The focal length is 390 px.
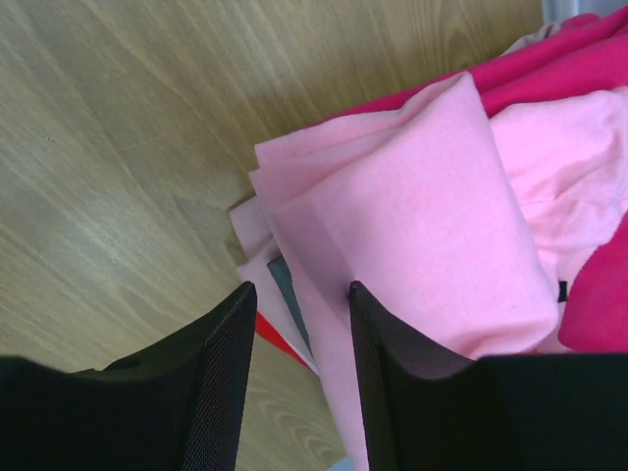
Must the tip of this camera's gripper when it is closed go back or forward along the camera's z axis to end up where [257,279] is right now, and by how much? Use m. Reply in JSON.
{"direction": "forward", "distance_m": 0.066}

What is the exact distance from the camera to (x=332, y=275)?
0.158 m

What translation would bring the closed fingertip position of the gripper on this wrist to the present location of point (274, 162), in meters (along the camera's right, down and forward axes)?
(-0.012, -0.052, 0.018)

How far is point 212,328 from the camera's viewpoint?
3.82 inches

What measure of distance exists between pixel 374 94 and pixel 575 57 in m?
0.097

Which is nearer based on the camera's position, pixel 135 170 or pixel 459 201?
pixel 459 201

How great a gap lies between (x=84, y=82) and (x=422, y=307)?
18.0 centimetres

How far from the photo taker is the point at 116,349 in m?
0.236

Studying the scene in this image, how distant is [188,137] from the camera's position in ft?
0.641

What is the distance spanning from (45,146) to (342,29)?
15.5 cm

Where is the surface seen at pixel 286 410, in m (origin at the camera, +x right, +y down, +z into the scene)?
(-0.025, 0.142, 0.315)

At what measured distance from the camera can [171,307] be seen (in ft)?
0.775

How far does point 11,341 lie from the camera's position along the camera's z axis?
0.694 ft

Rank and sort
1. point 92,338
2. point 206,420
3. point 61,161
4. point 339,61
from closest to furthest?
point 206,420 < point 61,161 < point 339,61 < point 92,338

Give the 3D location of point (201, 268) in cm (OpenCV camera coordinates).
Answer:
(-6.9, 1.8, 23.1)

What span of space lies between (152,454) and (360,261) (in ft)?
0.354

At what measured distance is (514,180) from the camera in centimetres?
18.4

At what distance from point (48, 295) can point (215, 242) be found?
93mm

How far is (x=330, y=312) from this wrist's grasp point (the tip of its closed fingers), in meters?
0.028

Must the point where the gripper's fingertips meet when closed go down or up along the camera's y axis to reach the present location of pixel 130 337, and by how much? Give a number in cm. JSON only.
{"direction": "down", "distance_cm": 4.2}

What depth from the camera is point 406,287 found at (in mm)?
164

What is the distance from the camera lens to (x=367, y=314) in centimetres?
10.6

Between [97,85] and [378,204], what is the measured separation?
137mm

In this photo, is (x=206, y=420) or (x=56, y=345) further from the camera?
(x=56, y=345)

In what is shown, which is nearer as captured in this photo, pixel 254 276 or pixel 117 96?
pixel 117 96

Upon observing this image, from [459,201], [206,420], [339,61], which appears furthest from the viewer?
[339,61]

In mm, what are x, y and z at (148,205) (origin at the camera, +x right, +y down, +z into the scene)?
(-89, -17, 204)
